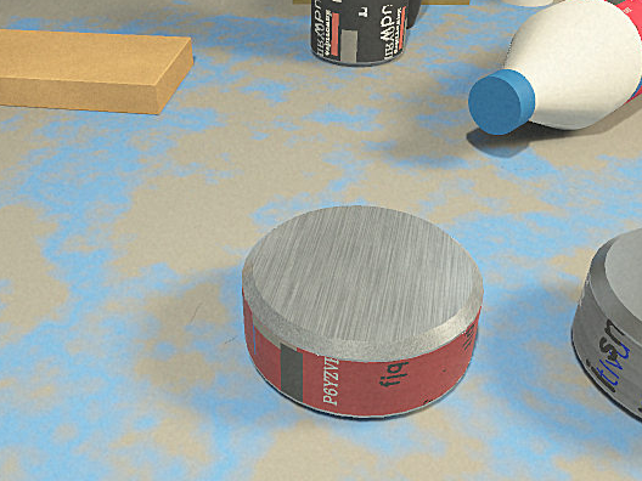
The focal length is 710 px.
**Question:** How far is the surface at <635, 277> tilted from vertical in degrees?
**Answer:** 90 degrees

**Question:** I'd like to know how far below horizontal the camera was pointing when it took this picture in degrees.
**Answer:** 36 degrees

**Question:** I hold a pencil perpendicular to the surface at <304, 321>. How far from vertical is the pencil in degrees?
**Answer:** 1 degree

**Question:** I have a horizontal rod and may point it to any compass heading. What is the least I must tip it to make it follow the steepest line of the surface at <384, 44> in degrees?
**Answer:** 90 degrees

